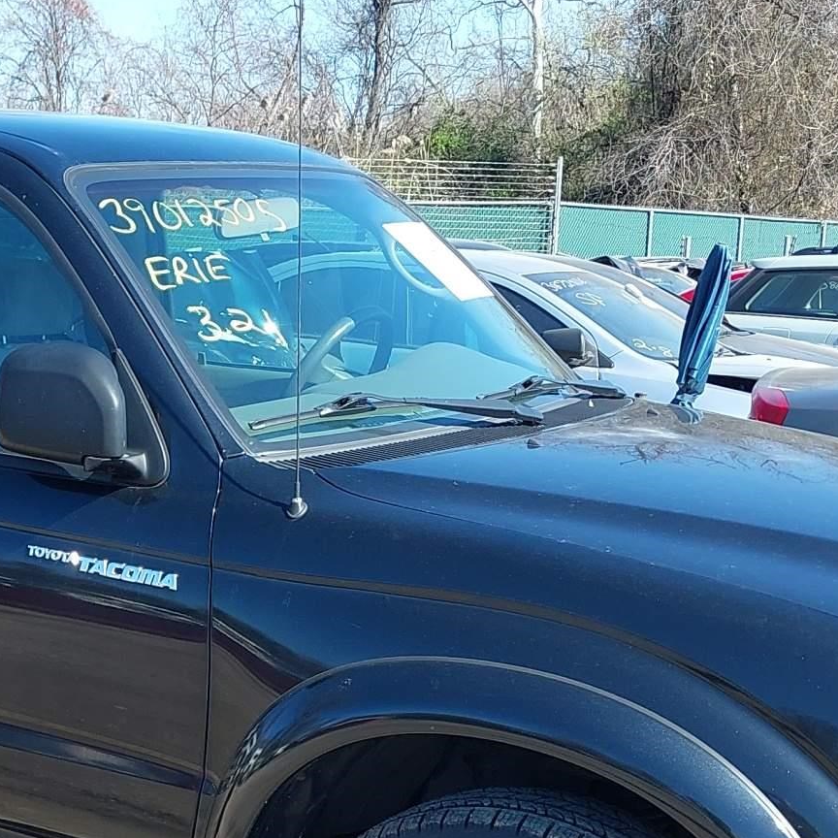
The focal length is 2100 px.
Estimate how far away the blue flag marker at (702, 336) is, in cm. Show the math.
Edge pixels: (722, 247), (682, 407)
Actual span across the view ≈ 37.4 cm
Apparent span = sqrt((722 - 682)^2 + (407 - 247)^2) = 165 px
Depth = focal length * actual span / apparent span = 2100 * 37.4 / 165 = 476.0 cm
